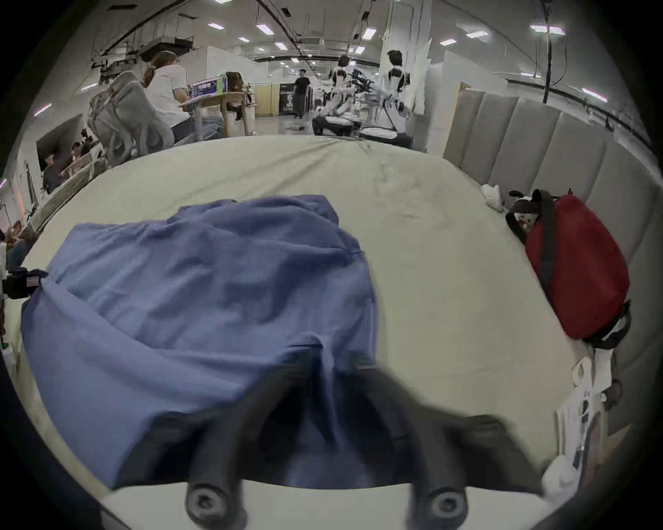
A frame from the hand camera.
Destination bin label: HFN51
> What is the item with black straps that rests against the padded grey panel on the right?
A red bag
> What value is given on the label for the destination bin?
The destination bin label is HFN51.
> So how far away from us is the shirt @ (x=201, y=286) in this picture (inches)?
5.5 inches
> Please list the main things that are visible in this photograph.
Blue fabric, red bag, padded grey panel, pale covered surface, people, robots, chair, table, ceiling lights
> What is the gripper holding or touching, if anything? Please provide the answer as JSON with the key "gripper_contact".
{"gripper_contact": "blue fabric"}
